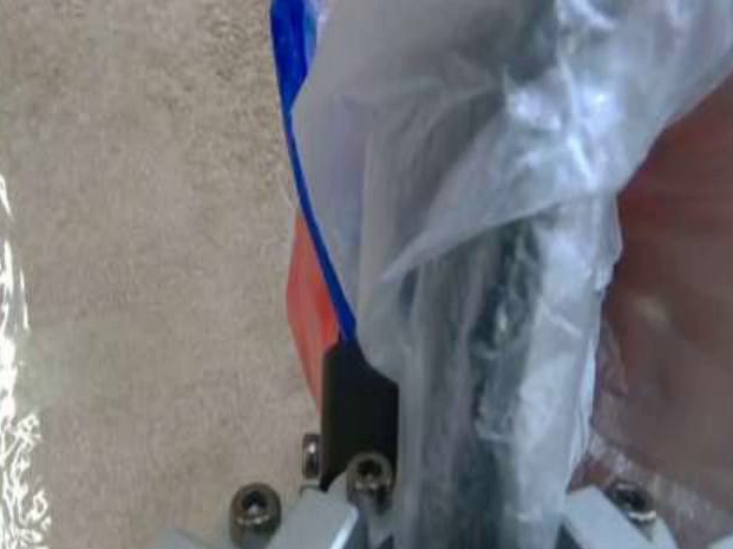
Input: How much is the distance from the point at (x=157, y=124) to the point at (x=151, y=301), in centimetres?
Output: 9.5 cm
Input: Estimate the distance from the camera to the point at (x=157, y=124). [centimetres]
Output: 41.2 cm
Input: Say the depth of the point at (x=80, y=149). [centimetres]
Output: 39.4 cm
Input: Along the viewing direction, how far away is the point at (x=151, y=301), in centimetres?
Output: 40.0 cm
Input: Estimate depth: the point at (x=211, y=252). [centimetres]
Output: 41.6 cm
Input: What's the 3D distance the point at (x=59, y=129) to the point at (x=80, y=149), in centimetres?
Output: 1.7 cm
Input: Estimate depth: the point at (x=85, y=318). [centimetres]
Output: 38.5 cm
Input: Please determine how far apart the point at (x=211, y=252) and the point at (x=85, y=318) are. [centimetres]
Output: 9.2 cm
